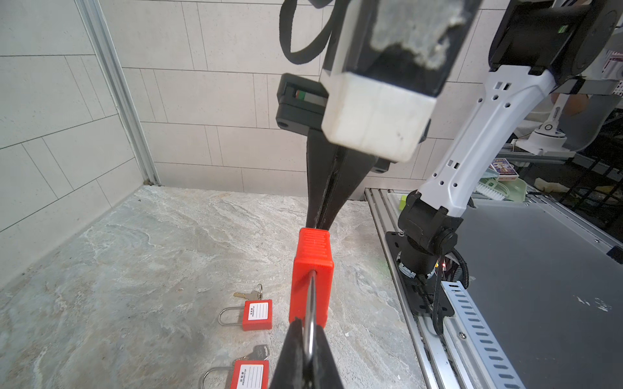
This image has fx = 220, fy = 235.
1. From where the camera sits, does the spare red padlock at (249, 375) lie nearer than the worktop at (152, 269)? Write 1 for yes and 0 for no.
1
2. Depth of pixel (167, 328) from the viewer (centimetres)?
34.7 centimeters
3. If I'm looking through this camera, how far away is pixel (326, 175) (centimetres)?
14.7 centimeters
4. Depth reading at pixel (422, 94) (centimetres)?
6.6 centimeters
5. What depth does the camera see pixel (116, 294) at (centimetres)?
39.3 centimeters
